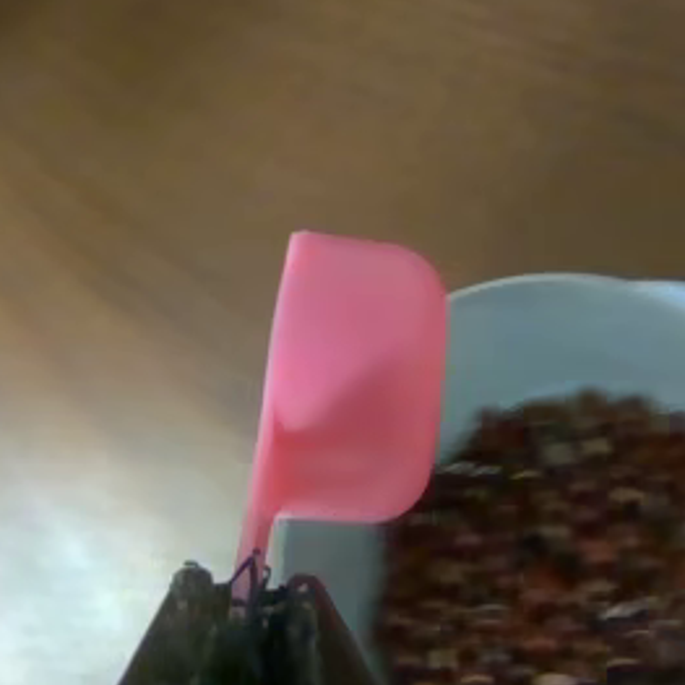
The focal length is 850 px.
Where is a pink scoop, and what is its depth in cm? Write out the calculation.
Pixel: (358, 350)
Edges: (334, 520), (376, 242)
Size in the image = √((376 − 334)² + (520 − 242)²) = 281 px
Real size ≈ 4.1 cm
Depth = focal length × real size ÷ size in the image = 850 × 4.1 ÷ 281 = 12.4 cm
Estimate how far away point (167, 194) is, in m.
0.43
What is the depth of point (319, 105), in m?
0.38
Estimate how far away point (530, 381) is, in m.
0.22
